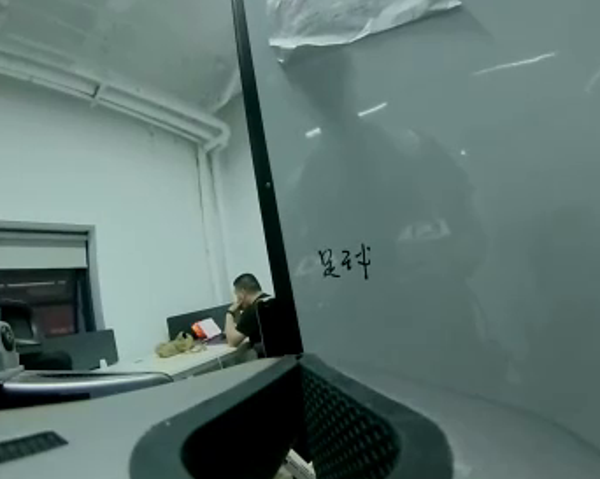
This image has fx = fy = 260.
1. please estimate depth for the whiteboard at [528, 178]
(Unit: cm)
Approx. 16.1 cm.
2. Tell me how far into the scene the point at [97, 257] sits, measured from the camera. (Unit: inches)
Approx. 67.9 in.
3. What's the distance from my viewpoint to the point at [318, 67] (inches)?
Approx. 9.6 in.
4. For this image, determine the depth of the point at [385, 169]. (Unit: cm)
Approx. 21.5 cm.
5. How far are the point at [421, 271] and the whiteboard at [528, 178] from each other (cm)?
Approx. 11.1 cm.
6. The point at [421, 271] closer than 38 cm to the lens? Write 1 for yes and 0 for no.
1
